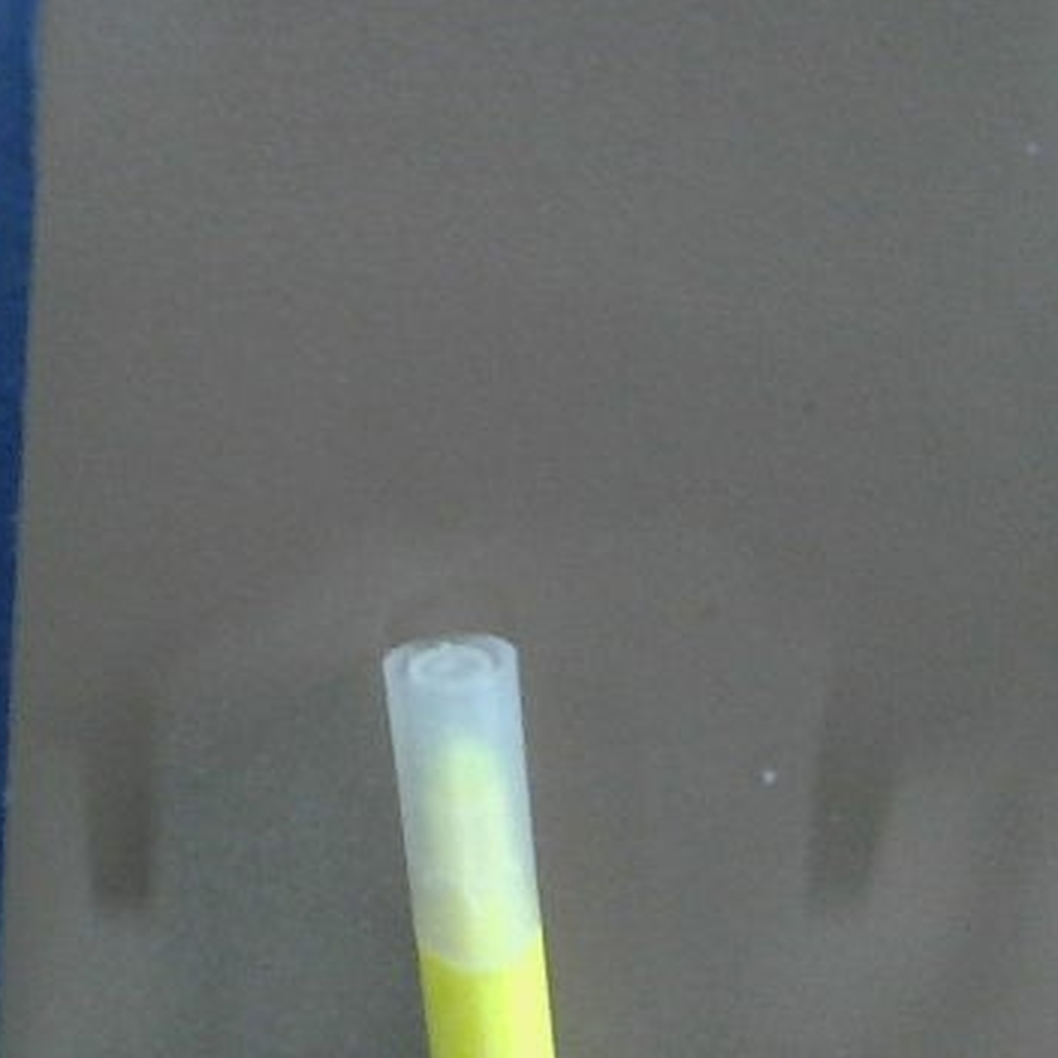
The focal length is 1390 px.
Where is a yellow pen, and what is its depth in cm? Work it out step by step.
Position in the image: (447, 685)
Edge pixels: (411, 891), (534, 879)
Span in the image = sqrt((534 - 411)**2 + (891 - 879)**2) = 124 px
Actual span ~ 1.5 cm
Depth = focal length * actual span / span in the image = 1390 * 1.5 / 124 = 16.8 cm
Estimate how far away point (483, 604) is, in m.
0.171
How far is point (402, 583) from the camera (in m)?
0.171
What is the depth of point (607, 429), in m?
0.166
